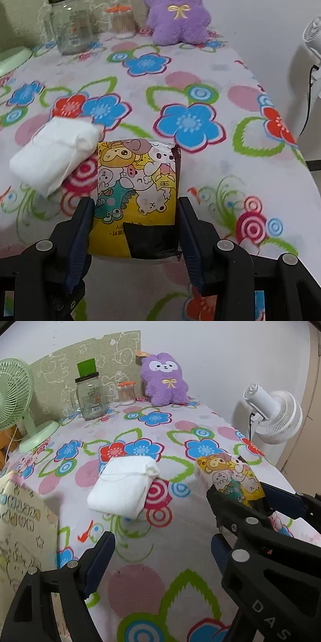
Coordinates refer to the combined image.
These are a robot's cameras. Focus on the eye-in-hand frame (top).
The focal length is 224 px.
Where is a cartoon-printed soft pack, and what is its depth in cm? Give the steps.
Position in the image: (136, 188)
Edges: (97, 196), (176, 200)
Span in the image = sqrt((176 - 97)^2 + (200 - 196)^2) = 79 px
Physical span: about 4.2 cm
Depth = focal length * physical span / span in the image = 224 * 4.2 / 79 = 11.9 cm
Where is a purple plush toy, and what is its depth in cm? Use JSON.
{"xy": [176, 3], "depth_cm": 37.8}
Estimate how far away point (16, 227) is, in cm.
17.9
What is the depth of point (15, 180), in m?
0.219
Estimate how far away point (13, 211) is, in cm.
19.2
